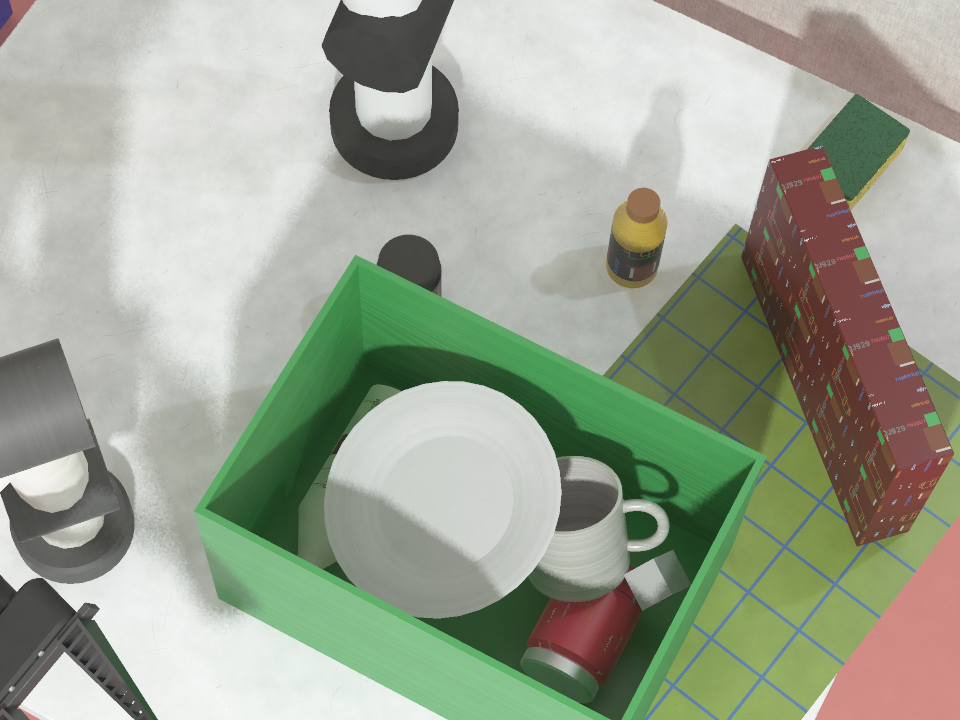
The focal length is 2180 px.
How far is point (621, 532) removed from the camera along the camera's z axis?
71.54 inches

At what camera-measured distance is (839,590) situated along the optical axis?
1944 mm

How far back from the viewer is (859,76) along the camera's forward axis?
7.323ft

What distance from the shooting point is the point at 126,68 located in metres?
2.153

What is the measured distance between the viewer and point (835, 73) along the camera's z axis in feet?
7.378

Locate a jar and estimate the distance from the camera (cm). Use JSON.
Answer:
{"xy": [581, 642], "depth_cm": 183.8}

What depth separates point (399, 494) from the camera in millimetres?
1831

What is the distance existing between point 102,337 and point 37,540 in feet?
0.718

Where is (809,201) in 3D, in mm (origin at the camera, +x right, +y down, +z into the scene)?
(286, -137, 1891)

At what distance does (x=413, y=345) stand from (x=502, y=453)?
5.94 inches

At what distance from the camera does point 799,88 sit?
7.091 ft

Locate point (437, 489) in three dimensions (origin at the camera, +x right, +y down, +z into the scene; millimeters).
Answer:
(-36, 108, 1825)

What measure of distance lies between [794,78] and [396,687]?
737 millimetres

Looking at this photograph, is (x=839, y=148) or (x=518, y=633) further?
(x=839, y=148)

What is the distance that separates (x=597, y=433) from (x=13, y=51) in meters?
0.730

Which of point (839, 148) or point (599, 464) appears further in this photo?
point (839, 148)

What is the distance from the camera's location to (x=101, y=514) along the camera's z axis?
1.847m

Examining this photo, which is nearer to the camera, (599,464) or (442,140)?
(599,464)

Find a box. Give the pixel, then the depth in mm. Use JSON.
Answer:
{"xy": [843, 348], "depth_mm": 1846}
